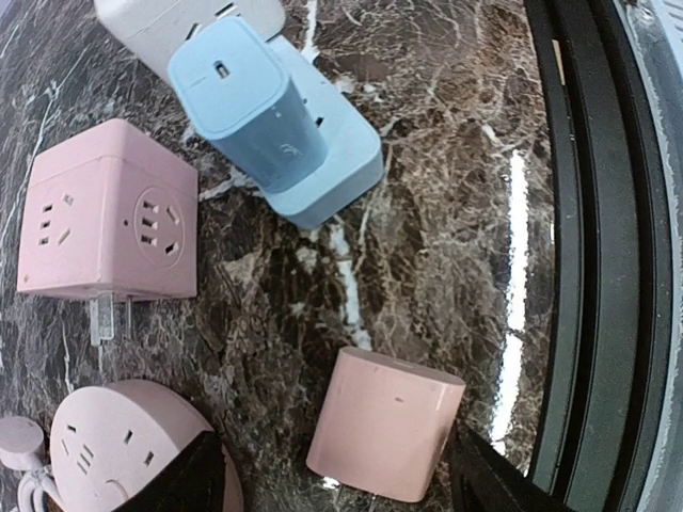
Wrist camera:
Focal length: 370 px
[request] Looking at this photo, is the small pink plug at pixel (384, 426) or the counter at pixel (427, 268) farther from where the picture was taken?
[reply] the counter
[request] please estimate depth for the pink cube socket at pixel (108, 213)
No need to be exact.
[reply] 4 inches
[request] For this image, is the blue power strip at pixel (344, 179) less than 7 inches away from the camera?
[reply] yes
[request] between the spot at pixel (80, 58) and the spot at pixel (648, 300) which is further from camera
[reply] the spot at pixel (80, 58)
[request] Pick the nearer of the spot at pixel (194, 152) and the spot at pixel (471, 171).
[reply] the spot at pixel (471, 171)
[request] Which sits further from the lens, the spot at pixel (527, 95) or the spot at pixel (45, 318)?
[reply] the spot at pixel (45, 318)
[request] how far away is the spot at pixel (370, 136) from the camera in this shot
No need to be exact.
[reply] 5 inches
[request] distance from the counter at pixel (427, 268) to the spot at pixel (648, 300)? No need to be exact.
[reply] 4 inches
